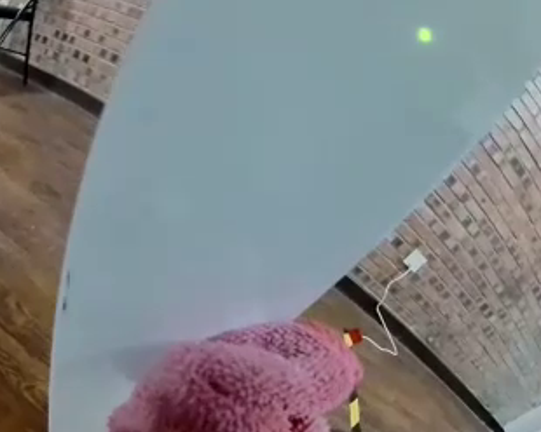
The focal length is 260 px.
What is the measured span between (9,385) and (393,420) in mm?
1151

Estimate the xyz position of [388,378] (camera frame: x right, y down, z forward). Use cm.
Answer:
(53.8, 66.3, 96.4)

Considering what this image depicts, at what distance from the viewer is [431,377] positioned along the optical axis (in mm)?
1300

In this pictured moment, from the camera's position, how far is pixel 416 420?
2.800 feet

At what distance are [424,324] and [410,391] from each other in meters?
0.416

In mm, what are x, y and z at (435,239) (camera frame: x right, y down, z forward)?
(788, 75, 1205)

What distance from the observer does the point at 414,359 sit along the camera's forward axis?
1.310 m

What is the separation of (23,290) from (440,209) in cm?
150.2

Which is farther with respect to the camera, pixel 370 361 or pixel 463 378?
pixel 463 378

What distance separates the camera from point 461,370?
1.349m

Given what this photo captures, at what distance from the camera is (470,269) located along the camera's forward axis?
120.6 cm

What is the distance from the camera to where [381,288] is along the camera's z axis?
1305 mm

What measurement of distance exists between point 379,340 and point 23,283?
1413 millimetres

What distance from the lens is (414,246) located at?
1.231 m

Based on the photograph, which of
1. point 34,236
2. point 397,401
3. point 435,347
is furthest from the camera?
point 435,347

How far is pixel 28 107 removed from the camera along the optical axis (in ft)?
3.085

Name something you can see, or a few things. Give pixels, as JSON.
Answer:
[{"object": "pink cloth", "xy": [227, 431]}]
